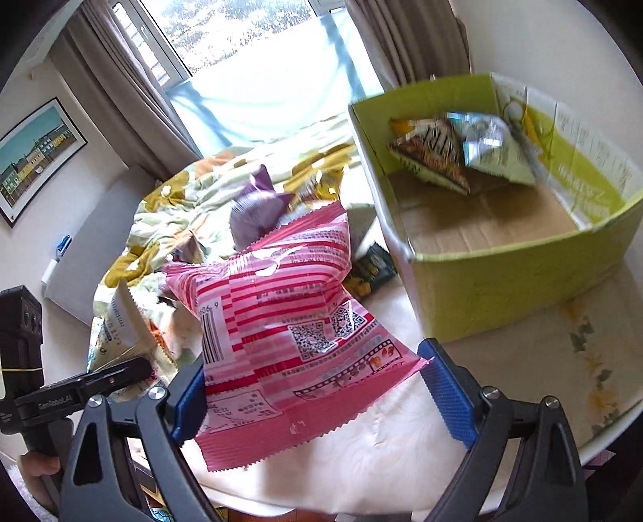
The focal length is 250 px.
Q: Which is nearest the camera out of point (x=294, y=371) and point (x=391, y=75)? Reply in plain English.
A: It looks like point (x=294, y=371) is nearer.
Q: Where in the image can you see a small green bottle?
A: I can't find the small green bottle in this picture.
